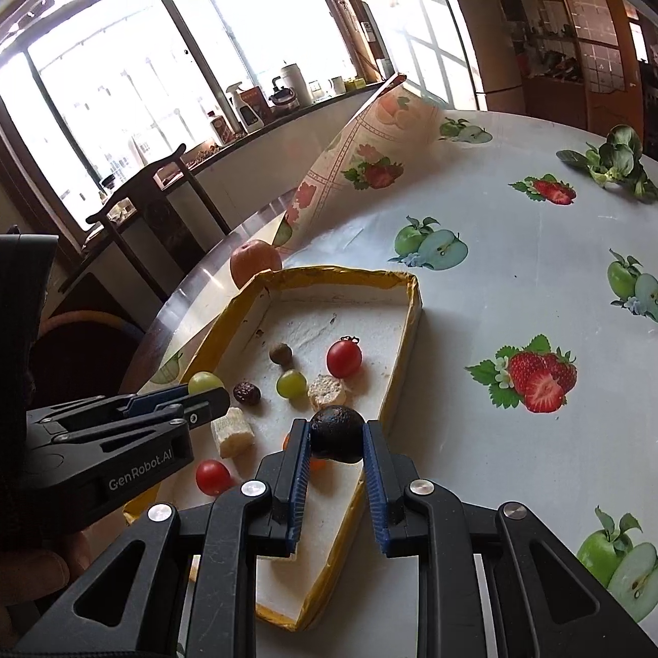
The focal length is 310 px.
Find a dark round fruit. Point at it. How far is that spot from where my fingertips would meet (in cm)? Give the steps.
Where the fingertips would meet: at (336, 433), depth ≈ 12.9 cm
Dark round fruit: at (337, 433), depth ≈ 11.8 cm
Forward = object depth - fingertip depth = 11.8 - 12.9 = -1.1 cm
Right of the fingertips ≈ 0.0 cm
Down from the fingertips ≈ -0.3 cm
Distance = √(forward² + right² + down²) = √((-1.1)² + 0.0² + (-0.3)²) = 1.1 cm
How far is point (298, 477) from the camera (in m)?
0.085
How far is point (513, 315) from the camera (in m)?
0.252
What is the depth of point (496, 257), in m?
0.291
